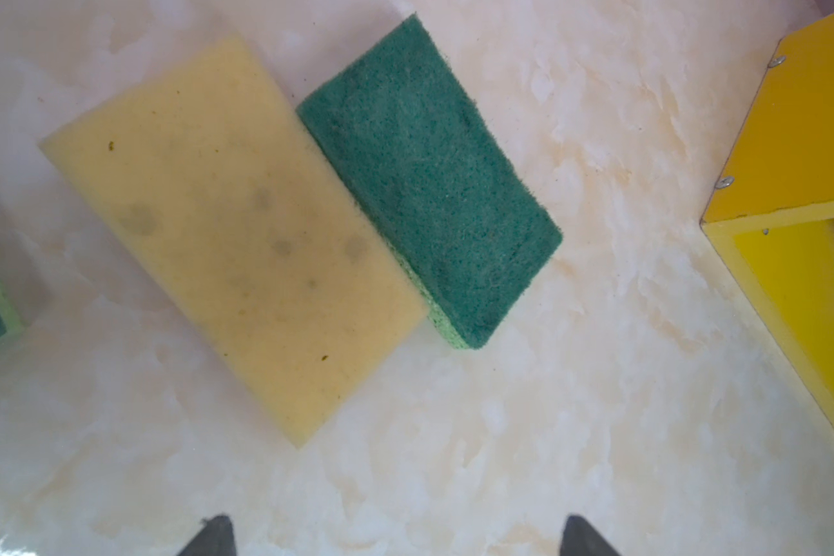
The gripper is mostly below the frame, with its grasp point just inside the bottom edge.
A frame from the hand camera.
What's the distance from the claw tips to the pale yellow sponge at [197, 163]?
116 mm

